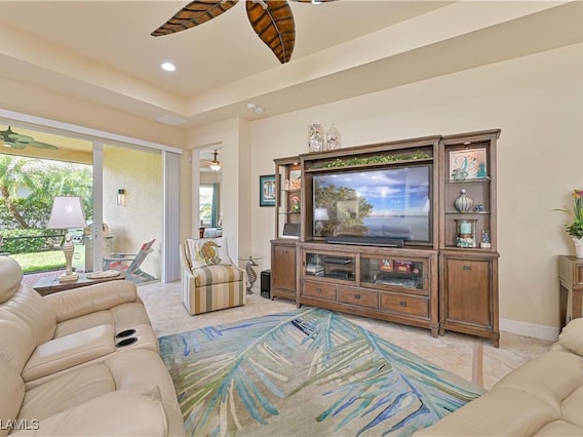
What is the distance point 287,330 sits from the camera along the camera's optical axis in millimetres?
3027

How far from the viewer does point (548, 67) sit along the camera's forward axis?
2.79 m

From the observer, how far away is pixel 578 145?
2.67 meters

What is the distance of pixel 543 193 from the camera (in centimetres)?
281

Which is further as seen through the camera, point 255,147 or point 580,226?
point 255,147

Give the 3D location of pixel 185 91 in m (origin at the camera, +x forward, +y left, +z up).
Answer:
(4.45, 1.62, 1.93)

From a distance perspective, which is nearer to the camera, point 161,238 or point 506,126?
point 506,126

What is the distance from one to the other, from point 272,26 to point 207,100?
270 centimetres

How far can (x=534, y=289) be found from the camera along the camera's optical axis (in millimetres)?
2875

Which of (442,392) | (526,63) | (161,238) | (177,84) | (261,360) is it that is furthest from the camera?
(161,238)

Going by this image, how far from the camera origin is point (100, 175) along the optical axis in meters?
4.46

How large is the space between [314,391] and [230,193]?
3483mm

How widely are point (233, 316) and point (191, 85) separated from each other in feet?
10.7

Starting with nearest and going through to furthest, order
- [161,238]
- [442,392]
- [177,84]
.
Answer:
[442,392] < [177,84] < [161,238]

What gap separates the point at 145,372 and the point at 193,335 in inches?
62.3

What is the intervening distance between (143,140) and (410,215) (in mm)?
4329

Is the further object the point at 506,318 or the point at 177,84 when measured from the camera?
the point at 177,84

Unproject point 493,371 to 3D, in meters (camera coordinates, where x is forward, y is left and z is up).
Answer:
(2.23, -1.57, -1.19)

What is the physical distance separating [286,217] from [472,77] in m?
2.91

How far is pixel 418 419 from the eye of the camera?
1710 millimetres

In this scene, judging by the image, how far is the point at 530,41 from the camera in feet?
8.64

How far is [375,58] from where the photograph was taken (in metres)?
2.97

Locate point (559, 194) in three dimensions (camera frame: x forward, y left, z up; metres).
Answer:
(2.75, -2.58, 0.23)
